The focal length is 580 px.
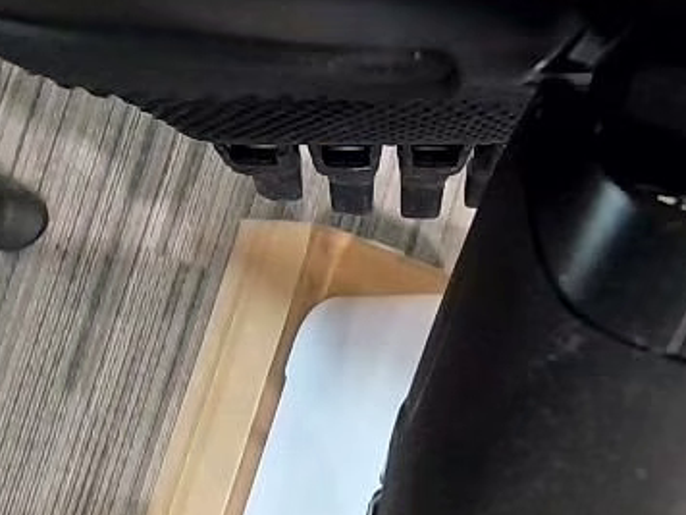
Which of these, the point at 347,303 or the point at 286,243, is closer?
the point at 347,303

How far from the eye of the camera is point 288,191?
6.79 inches

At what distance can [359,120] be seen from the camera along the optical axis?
102 millimetres

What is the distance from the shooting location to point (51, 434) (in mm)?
553

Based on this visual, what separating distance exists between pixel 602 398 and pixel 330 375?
374 mm

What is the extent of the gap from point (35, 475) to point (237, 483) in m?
0.19

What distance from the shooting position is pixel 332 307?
1.531 feet

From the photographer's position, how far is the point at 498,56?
0.06 metres

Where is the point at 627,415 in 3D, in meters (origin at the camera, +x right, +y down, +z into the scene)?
(0.036, 0.020, 0.071)

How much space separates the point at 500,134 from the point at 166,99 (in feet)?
0.18

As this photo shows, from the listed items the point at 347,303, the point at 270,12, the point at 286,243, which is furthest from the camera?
the point at 286,243

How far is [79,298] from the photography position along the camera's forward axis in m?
0.55

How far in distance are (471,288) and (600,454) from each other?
0.091 feet

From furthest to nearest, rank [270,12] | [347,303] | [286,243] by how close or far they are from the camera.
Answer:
[286,243]
[347,303]
[270,12]

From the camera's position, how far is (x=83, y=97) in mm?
531

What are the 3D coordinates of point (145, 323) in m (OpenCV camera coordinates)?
(-0.183, 0.061, 0.568)

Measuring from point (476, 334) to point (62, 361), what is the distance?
54.5 centimetres

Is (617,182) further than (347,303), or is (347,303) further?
(347,303)

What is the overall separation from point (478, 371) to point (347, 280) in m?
0.39

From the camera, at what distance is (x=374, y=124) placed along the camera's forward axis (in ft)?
0.34

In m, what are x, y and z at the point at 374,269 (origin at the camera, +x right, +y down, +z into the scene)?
(0.026, 0.009, 0.474)

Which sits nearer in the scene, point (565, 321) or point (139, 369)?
point (565, 321)

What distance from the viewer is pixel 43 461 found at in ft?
1.81
